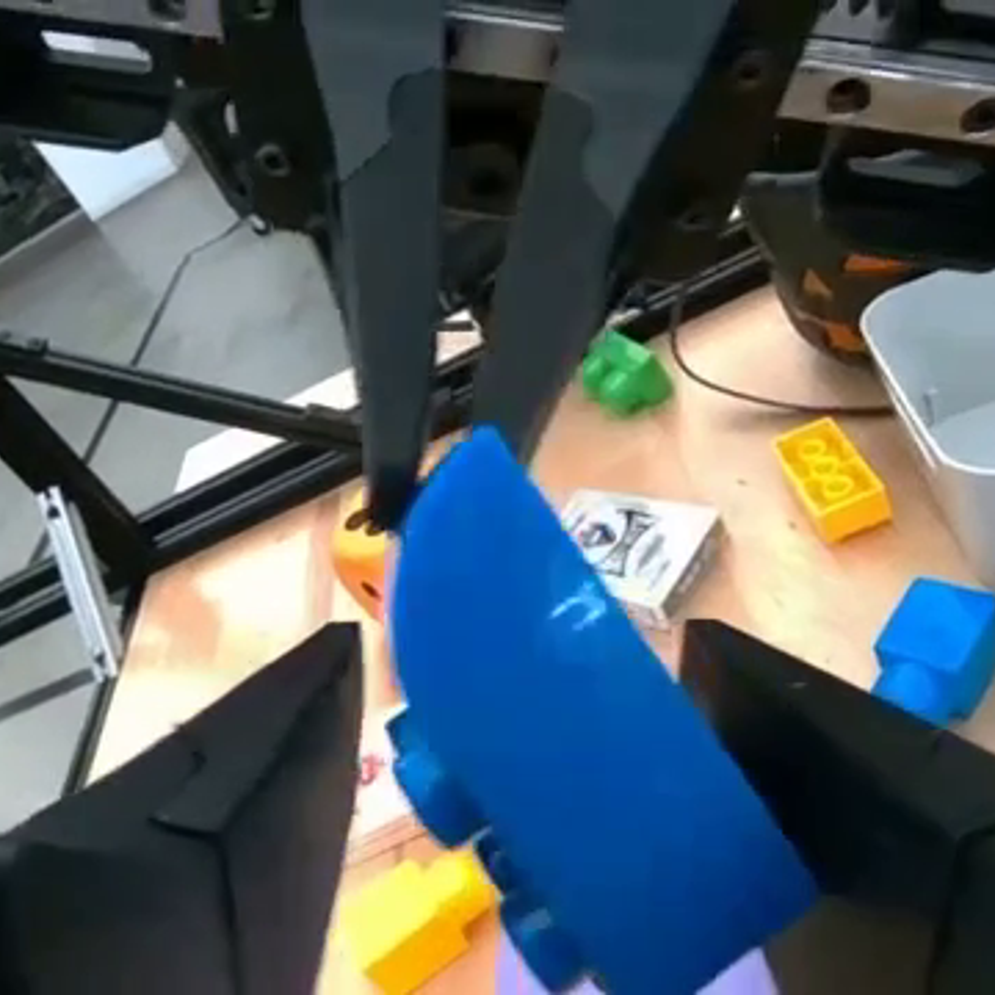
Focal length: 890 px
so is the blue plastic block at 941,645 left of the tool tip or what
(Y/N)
N

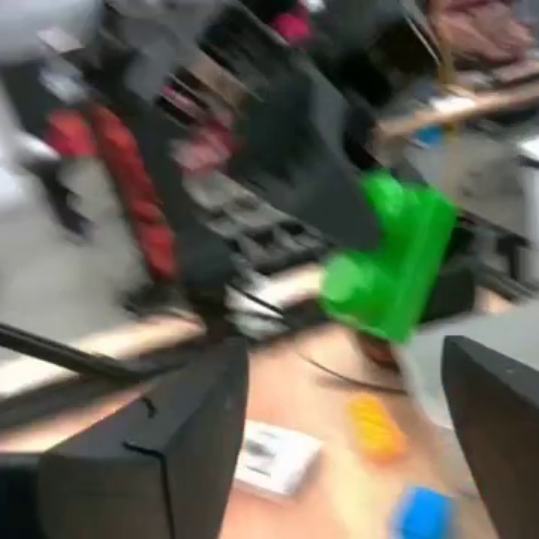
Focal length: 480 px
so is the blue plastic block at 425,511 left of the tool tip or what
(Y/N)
N

